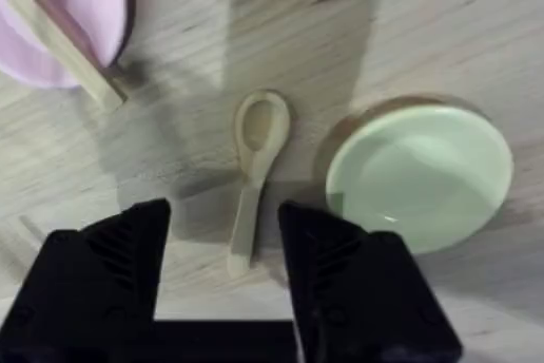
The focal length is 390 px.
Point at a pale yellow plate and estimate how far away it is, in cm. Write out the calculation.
Location: (419, 174)
Edges: (350, 135), (498, 210)
Size in the image = √((498 - 350)² + (210 - 135)²) = 166 px
Physical size ≈ 7.8 cm
Distance = focal length × physical size / size in the image = 390 × 7.8 / 166 = 18.3 cm
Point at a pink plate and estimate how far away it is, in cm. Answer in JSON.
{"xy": [14, 51], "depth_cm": 17.8}
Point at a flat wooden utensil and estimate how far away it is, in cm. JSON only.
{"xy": [70, 48], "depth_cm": 16.5}
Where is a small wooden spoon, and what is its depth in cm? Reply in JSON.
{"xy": [253, 170], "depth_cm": 19.7}
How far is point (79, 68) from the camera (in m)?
0.168
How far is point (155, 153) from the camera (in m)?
0.202
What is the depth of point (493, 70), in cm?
16.2
